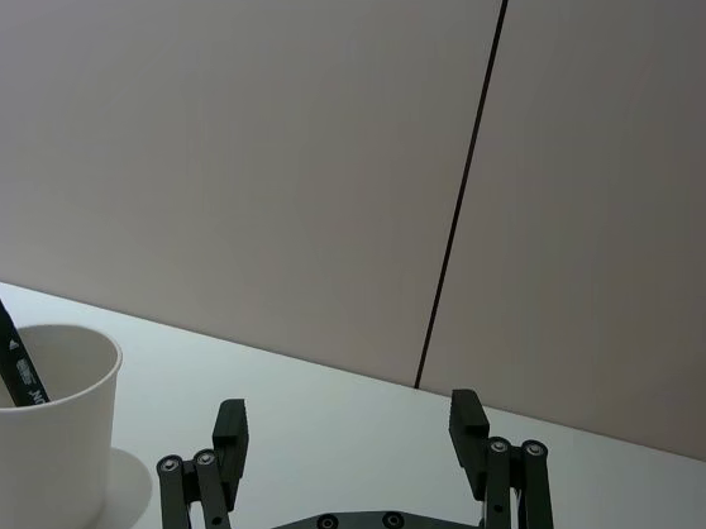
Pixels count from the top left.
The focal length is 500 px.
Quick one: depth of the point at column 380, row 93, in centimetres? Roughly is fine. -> The camera is 41 centimetres from the point at column 380, row 93.
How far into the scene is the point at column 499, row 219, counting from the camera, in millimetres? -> It's 429 millimetres away.
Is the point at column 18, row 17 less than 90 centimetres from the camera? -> yes
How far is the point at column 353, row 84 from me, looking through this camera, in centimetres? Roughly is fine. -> Around 41 centimetres.
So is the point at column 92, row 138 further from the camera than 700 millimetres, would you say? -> no
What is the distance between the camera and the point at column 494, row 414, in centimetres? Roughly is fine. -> It's roughly 48 centimetres from the lens.
